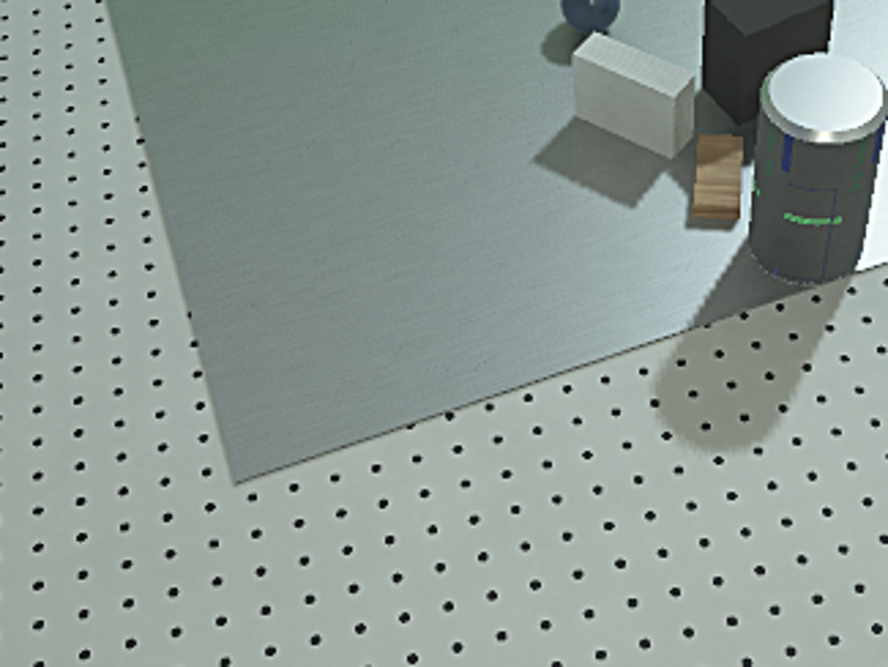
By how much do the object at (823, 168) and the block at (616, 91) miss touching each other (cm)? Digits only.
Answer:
6.9
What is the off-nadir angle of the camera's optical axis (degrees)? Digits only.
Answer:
38
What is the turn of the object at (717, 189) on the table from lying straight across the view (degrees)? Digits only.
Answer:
81
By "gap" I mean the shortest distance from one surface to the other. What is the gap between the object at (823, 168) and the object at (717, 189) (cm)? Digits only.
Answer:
0.8
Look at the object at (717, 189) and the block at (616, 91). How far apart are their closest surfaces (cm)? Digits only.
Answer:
0.7
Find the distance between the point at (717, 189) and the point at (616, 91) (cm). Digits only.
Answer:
8.7
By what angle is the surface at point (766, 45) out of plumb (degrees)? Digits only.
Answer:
1
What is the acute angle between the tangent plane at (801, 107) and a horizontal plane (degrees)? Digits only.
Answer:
1
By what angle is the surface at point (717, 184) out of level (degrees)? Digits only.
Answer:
0
